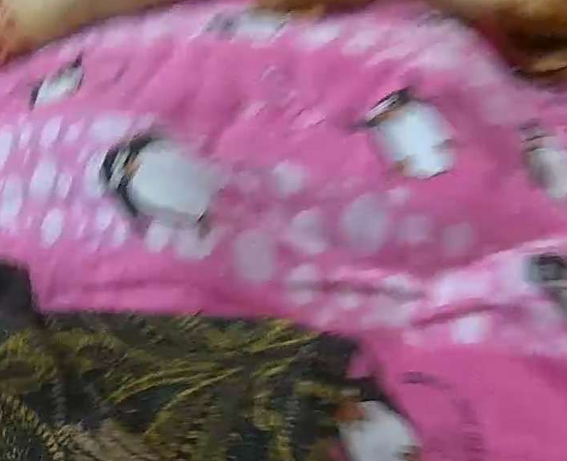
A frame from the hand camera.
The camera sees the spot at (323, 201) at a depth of 8 inches.
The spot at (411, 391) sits 7 inches from the camera.
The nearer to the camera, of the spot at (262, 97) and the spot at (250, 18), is the spot at (262, 97).
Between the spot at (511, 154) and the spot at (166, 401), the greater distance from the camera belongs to the spot at (511, 154).
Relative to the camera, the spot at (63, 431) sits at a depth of 5 inches.
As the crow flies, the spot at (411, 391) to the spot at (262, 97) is 6 inches.
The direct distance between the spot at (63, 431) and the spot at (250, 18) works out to 10 inches.
